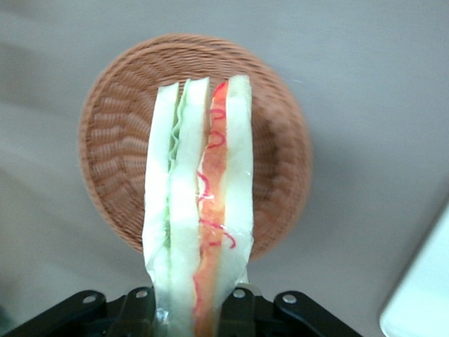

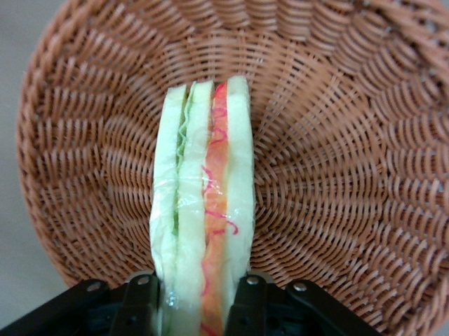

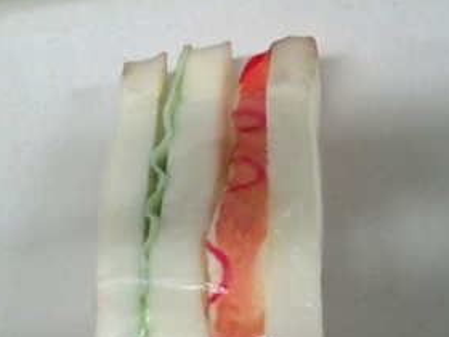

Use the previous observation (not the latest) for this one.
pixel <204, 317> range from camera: 12.1 cm
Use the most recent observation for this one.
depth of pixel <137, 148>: 14.7 cm
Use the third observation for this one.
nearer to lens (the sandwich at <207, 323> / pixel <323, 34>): The sandwich at <207, 323>
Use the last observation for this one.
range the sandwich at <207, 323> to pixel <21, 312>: 10.8 cm
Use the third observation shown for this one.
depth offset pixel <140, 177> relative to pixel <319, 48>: -4.4 cm
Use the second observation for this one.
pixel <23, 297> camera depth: 31.5 cm
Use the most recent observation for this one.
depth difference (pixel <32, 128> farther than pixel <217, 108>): 4.8 cm
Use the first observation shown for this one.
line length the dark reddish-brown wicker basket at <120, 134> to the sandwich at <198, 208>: 32.5 cm
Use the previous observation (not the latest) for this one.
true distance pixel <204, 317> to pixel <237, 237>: 3.9 cm
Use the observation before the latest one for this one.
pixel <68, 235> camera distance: 21.6 cm
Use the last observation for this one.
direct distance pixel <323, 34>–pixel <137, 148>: 7.1 cm
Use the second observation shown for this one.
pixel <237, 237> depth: 13.2 cm
